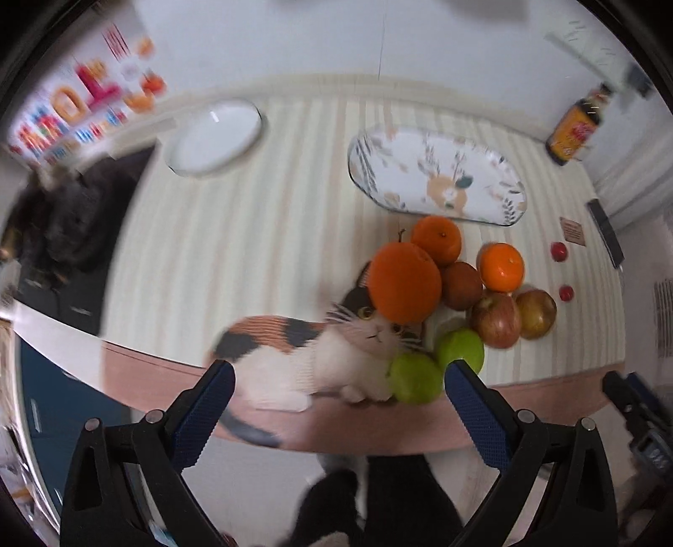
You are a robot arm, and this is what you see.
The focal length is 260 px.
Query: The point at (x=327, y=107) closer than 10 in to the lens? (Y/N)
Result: N
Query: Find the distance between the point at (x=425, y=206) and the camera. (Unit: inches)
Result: about 13 in
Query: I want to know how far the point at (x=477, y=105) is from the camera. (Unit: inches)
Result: about 14 in
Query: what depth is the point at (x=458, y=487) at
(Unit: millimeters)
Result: about 831 mm
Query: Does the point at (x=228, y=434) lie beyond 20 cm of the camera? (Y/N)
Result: Y
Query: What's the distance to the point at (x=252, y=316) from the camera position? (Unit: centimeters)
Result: about 30 cm
